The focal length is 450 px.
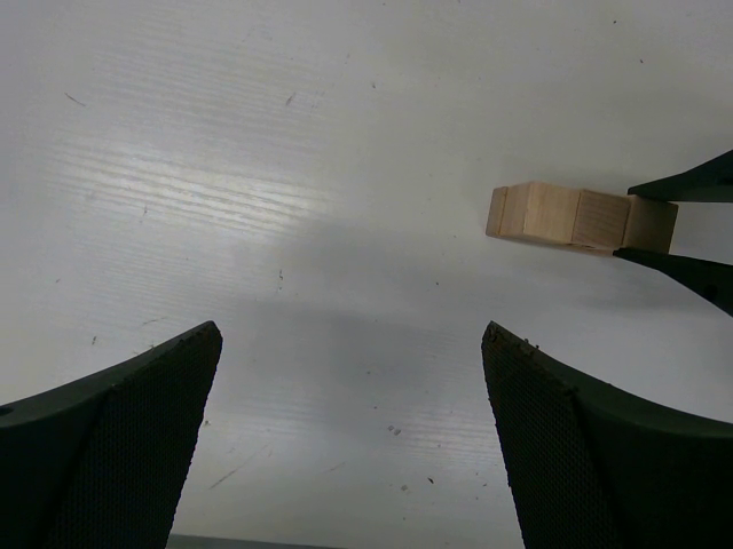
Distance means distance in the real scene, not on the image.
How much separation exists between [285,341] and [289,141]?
0.12 m

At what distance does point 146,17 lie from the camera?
9.64 inches

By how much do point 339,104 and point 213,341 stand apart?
172mm

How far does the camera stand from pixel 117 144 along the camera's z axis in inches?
9.79

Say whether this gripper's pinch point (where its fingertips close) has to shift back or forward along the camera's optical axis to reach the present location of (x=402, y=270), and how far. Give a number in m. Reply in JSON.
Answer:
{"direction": "forward", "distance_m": 0.129}

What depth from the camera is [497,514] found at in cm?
30.3

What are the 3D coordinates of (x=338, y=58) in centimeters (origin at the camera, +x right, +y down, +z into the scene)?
(-1.6, -12.9, 26.1)

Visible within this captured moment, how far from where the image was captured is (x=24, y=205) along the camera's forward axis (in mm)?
245

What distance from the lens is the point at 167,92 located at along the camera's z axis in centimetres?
25.0

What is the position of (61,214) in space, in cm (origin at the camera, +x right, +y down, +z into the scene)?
(-17.0, -3.6, 24.8)

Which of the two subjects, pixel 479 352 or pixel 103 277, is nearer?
pixel 103 277

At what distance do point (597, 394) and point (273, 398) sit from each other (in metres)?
0.22

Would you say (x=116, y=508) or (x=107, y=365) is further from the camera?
(x=107, y=365)

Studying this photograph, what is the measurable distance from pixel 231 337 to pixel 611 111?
0.28 meters

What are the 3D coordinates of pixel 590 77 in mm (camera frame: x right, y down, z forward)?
(143, -129, 284)

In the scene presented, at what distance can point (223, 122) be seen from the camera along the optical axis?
0.26 meters

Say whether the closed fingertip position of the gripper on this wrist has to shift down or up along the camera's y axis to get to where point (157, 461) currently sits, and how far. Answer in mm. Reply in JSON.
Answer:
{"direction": "down", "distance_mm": 28}

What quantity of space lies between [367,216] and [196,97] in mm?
118

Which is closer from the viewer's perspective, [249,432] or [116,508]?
[116,508]

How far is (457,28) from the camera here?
10.61 inches

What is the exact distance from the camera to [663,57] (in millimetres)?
290

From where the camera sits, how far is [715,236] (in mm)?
307

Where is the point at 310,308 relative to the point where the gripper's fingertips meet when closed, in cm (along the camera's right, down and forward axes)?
(-2.7, 0.1, 12.3)

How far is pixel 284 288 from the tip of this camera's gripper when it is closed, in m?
0.13

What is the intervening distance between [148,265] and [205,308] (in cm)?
4.0
